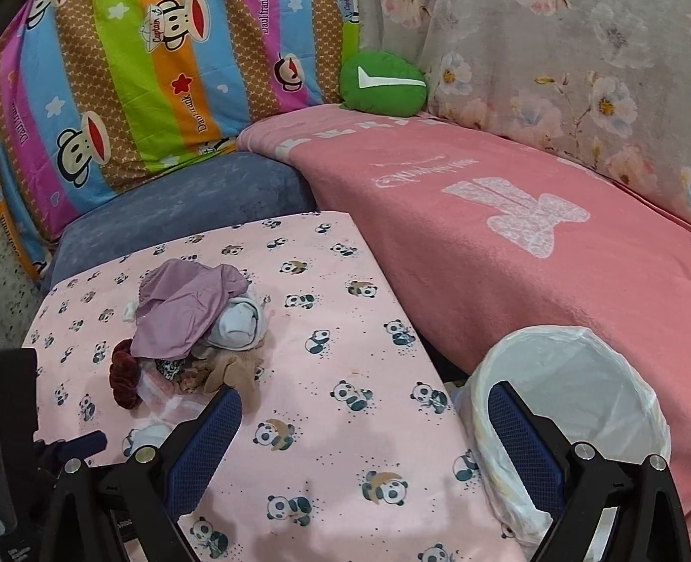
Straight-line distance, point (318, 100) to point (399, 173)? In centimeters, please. 75.7cm
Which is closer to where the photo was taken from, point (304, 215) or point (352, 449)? Point (352, 449)
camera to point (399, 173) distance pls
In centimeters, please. 53.7cm
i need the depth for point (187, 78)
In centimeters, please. 68.8cm
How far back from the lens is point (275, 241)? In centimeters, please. 45.9cm
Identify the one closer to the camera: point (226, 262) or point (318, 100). Point (226, 262)
